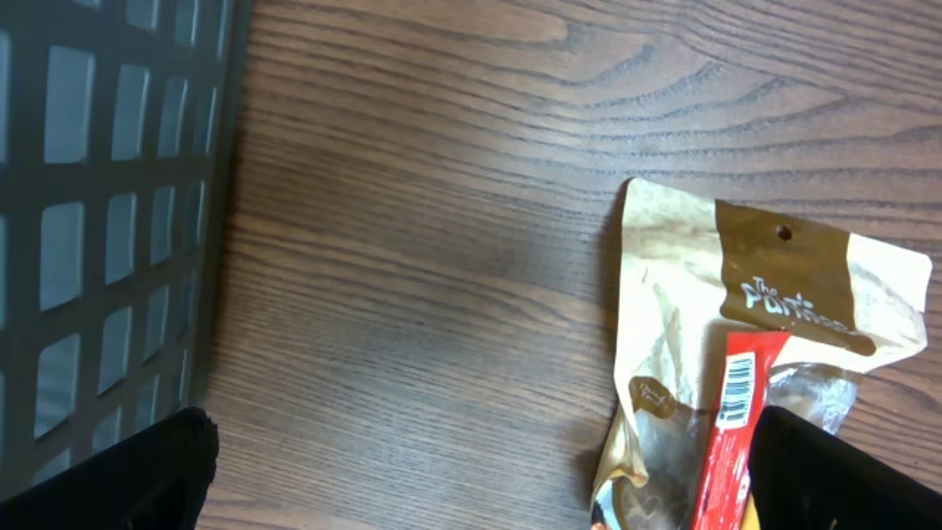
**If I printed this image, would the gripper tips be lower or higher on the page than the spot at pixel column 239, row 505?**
higher

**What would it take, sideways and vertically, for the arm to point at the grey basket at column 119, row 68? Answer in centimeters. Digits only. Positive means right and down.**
[-10.4, -6.3]

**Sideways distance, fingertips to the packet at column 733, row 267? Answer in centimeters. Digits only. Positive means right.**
11.6

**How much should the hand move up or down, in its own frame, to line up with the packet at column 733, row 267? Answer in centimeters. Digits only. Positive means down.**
2.1

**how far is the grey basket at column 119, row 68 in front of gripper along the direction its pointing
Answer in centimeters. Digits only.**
8.0

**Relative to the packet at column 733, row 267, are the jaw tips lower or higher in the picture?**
lower

